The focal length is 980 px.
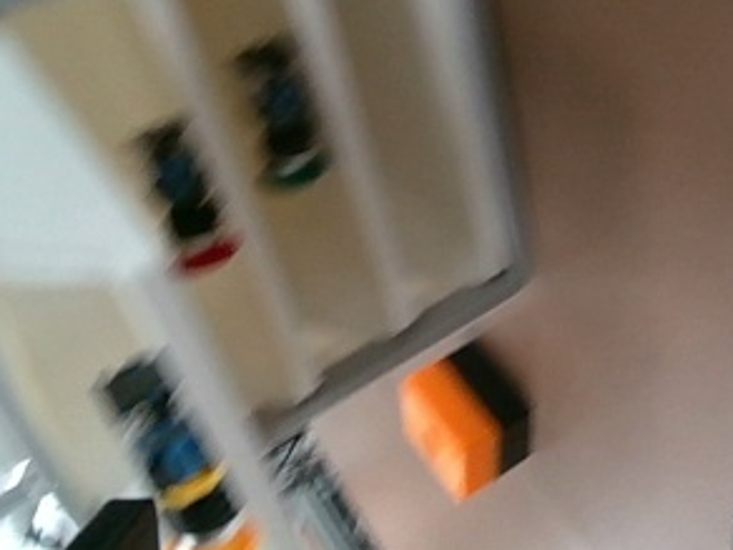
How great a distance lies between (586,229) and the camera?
20.06 inches

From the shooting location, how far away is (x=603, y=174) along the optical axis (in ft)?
1.538

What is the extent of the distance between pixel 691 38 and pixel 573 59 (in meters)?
0.088

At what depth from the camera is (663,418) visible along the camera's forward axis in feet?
1.735

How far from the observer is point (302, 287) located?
1.898 feet

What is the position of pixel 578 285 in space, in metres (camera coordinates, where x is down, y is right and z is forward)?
(0.006, 0.121, 0.546)

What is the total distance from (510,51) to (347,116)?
0.297 feet

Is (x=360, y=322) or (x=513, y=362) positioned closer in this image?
(x=360, y=322)

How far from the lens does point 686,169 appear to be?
0.404 m

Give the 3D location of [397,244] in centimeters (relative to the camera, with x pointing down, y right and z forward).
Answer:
(-1.7, 1.8, 54.2)

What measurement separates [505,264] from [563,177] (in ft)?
0.319

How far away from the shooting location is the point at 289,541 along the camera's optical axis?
1.508 ft

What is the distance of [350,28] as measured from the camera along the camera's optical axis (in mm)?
517

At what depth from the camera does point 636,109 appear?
1.365ft

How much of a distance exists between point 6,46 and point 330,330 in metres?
0.249

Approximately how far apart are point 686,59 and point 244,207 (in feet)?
0.726

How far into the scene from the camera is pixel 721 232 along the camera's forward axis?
1.320 feet

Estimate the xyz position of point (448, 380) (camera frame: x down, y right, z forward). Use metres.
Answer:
(0.077, 0.062, 0.730)

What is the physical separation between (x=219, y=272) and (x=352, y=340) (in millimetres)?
87
